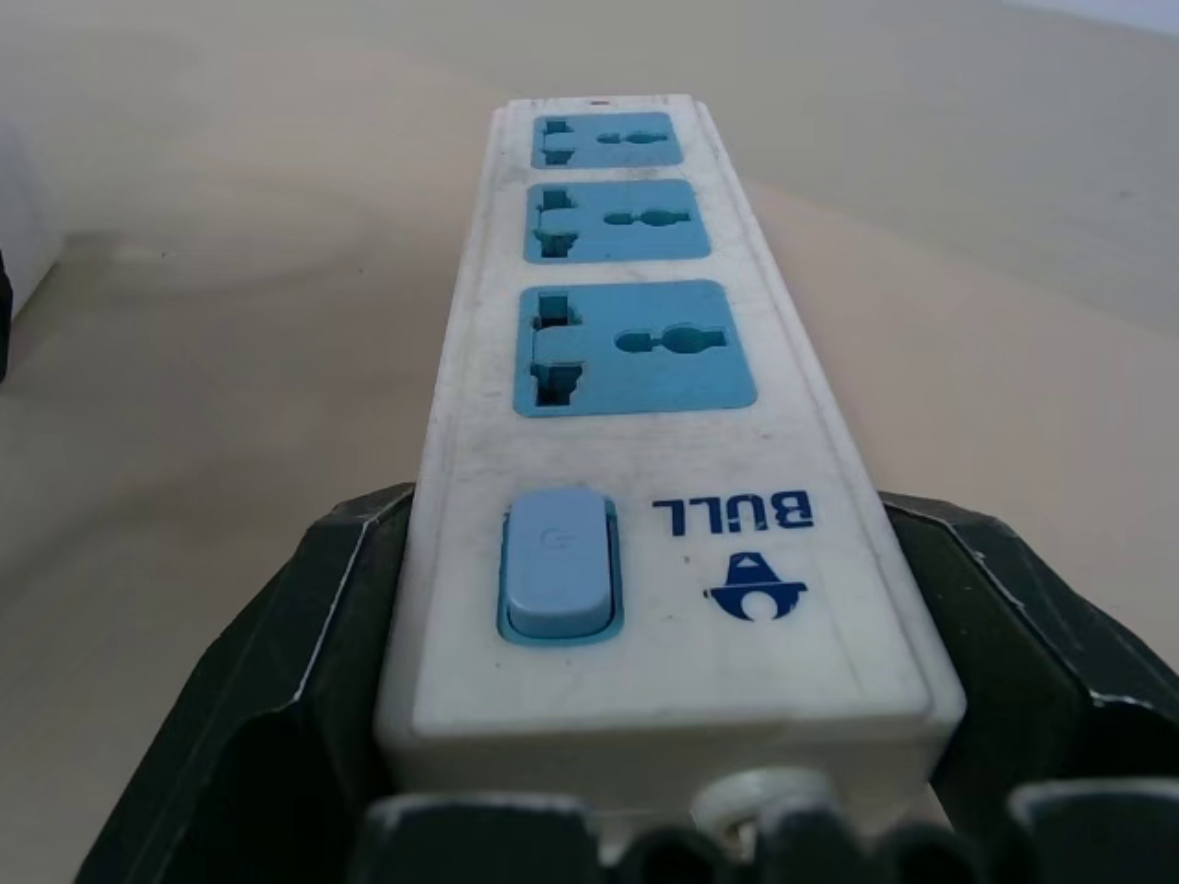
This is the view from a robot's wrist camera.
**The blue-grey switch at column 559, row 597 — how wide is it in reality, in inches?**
0.4in

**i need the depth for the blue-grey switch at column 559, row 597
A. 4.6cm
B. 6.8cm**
B. 6.8cm

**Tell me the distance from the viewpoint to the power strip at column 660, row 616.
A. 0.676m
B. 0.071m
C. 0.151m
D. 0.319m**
B. 0.071m

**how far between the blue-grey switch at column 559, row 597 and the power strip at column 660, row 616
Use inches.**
0.4in

